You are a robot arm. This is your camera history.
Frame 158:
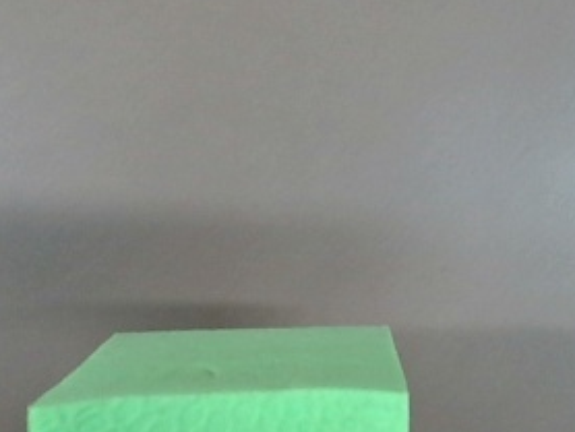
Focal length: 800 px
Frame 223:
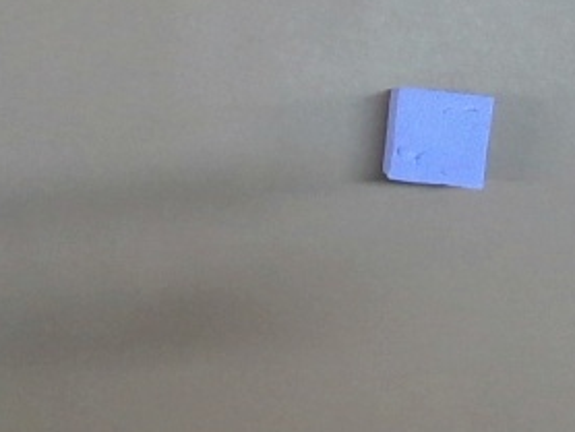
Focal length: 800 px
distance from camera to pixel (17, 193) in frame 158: 27 cm
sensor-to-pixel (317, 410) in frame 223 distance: 59 cm
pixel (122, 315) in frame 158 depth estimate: 26 cm
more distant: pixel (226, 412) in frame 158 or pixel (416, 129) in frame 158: Pixel (416, 129) in frame 158
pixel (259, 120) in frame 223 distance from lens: 56 cm
